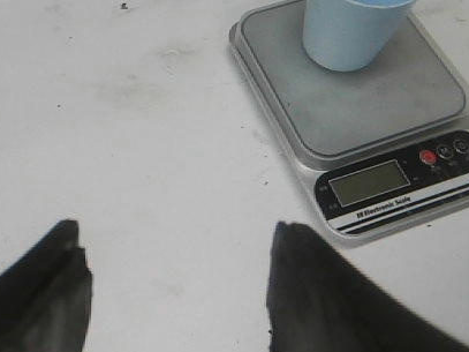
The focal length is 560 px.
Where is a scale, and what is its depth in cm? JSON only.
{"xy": [388, 151], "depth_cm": 41.1}
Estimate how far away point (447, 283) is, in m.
0.383
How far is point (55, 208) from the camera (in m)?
0.404
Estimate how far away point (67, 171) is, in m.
0.419
